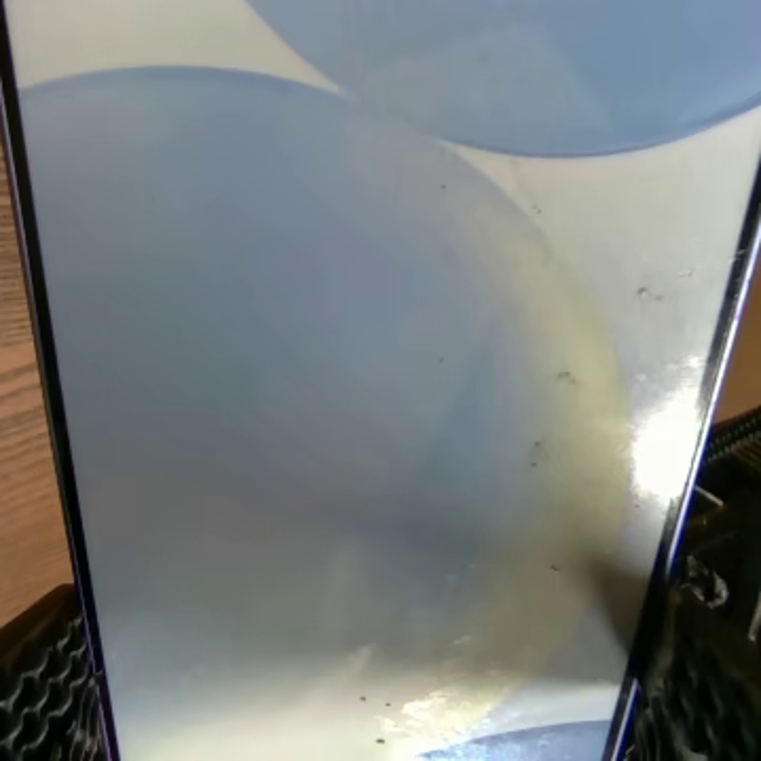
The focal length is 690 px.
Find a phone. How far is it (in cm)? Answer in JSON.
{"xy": [392, 212], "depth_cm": 7.3}
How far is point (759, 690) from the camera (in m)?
0.066
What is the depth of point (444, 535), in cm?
8.9
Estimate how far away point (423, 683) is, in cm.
9.8
